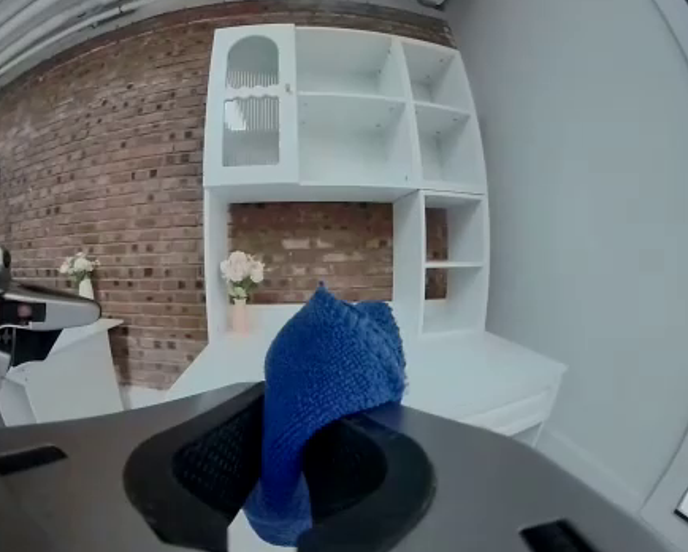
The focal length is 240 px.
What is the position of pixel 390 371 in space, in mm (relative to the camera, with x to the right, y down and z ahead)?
(17, 32, 81)

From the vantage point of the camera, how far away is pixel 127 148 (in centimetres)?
79.0

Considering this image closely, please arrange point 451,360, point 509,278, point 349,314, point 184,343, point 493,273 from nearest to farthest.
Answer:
point 349,314 < point 451,360 < point 509,278 < point 493,273 < point 184,343

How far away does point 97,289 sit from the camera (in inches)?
32.50

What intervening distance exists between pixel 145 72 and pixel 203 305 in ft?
4.359

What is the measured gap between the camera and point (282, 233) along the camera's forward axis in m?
1.014

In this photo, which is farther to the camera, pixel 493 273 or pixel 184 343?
pixel 184 343

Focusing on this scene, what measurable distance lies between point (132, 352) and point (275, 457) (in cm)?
136.1

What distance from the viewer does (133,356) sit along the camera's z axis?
90.0 centimetres

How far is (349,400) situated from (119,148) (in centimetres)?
147.4

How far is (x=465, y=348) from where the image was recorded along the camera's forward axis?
77.4cm

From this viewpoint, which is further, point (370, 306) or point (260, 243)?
point (260, 243)

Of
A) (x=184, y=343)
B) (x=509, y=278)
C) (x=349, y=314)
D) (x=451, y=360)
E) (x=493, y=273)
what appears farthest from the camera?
(x=184, y=343)

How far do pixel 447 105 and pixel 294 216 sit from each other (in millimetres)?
852

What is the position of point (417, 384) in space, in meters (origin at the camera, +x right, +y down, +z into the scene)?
(0.184, 0.259, 0.564)

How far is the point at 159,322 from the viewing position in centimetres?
91.9

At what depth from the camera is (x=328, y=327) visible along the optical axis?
0.280 feet

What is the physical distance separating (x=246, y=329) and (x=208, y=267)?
0.923ft

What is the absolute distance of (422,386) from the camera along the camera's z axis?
1.828ft

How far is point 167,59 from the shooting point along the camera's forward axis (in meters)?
0.774

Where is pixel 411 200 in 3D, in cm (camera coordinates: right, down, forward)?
(24.9, -26.8, 86.0)

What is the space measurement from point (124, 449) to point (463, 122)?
118.8cm

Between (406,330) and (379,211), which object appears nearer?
(406,330)
